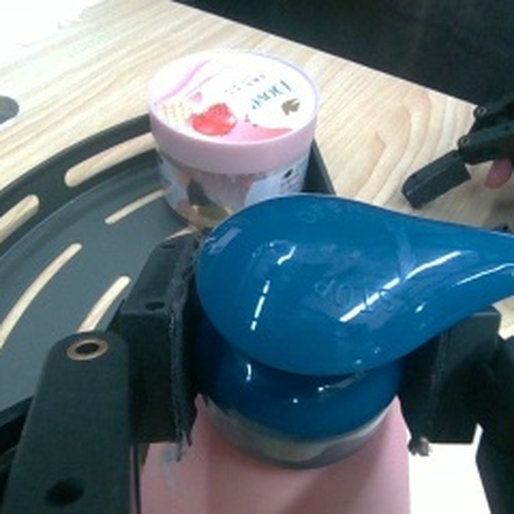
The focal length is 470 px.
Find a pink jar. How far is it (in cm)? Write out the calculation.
Location: (232, 99)
Edge pixels: (160, 148), (315, 117)
Span in pixels = sqrt((315 - 160)**2 + (148 - 117)**2) = 158 px
Physical span ~ 8.5 cm
Depth = focal length * physical span / span in pixels = 470 * 8.5 / 158 = 25.3 cm
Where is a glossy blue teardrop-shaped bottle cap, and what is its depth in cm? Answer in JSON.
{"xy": [335, 279], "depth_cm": 7.6}
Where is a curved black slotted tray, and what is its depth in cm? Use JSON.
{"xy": [67, 236], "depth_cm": 28.1}
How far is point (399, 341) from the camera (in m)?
0.074
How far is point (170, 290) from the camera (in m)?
0.083
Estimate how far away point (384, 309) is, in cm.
7.4
